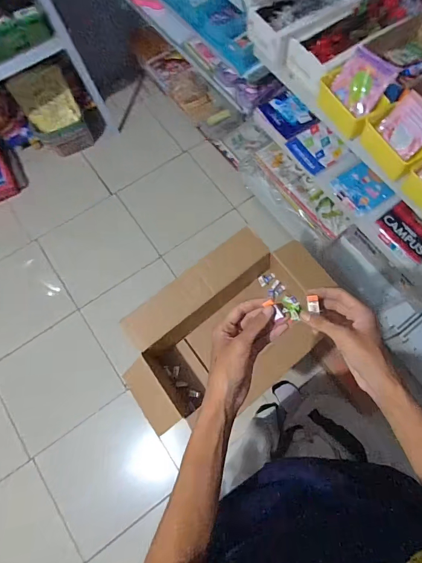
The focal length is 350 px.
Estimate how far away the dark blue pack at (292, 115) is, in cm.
117.9
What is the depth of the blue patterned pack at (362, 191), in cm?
109.4
